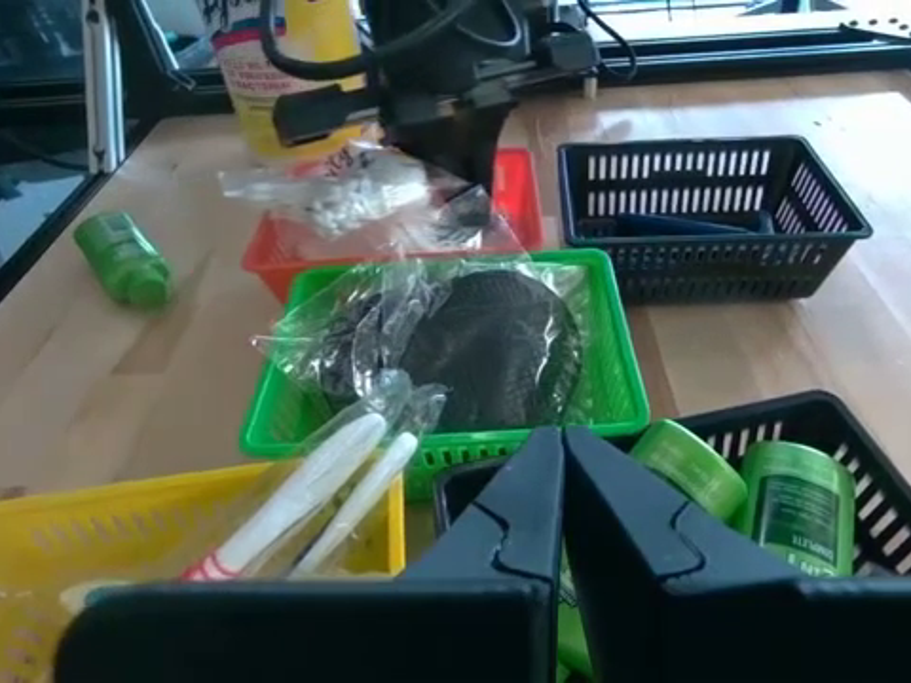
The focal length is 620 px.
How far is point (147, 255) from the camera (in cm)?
38.1
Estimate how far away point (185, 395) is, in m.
0.324
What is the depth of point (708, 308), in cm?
35.4
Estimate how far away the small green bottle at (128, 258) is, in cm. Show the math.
Actual span ≈ 3.6 cm
Edges: (101, 281), (148, 243)
Apparent span = √((148 − 101)² + (281 − 243)²) = 60 px
Distance from the camera = focal length × actual span / apparent span = 620 × 3.6 / 60 = 37.2 cm
